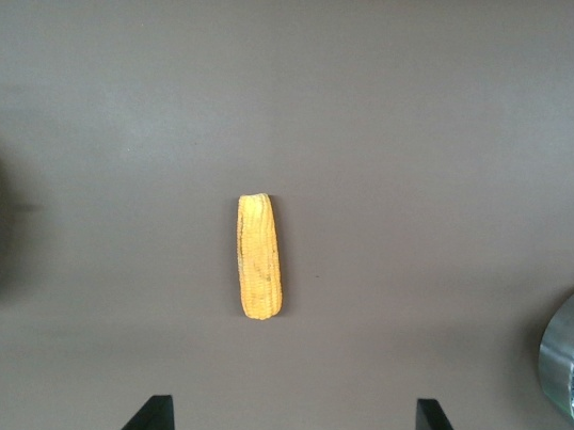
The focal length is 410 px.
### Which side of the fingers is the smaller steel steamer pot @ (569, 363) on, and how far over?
right: 12.0 inches

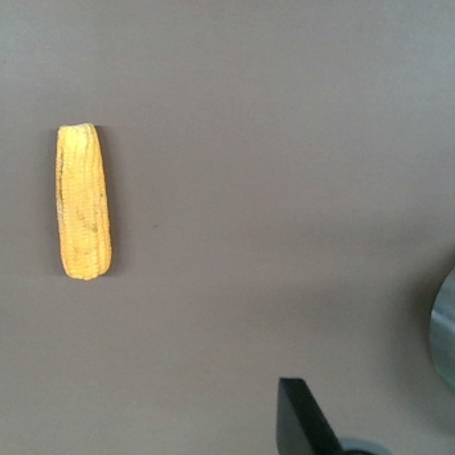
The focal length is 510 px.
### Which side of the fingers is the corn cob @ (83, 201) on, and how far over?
left: 2.6 inches

